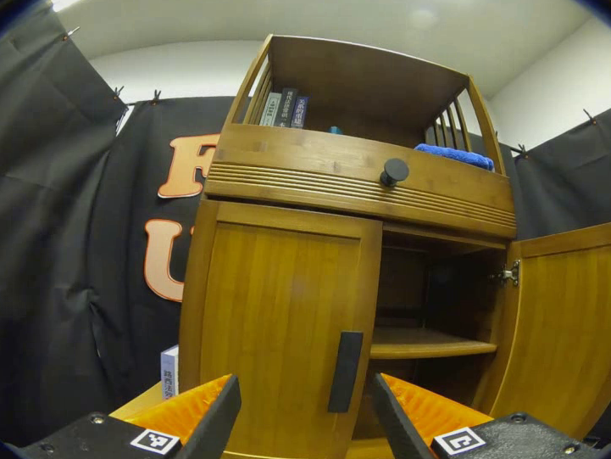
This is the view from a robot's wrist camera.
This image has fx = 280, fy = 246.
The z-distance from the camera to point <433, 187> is 0.405 m.
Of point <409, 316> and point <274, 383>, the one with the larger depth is point <409, 316>.
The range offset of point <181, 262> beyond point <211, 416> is 0.790 m.
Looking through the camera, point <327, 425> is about 0.318 m away.
